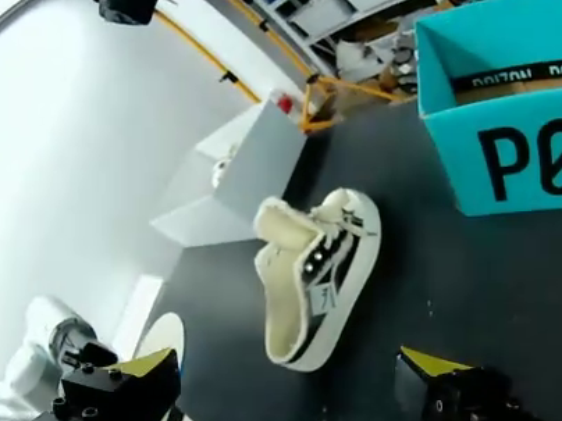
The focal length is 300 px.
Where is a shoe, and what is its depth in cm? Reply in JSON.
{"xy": [316, 261], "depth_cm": 33.4}
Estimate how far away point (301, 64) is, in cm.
194.7
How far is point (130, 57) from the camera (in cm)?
136.8
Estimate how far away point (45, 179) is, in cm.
110.5
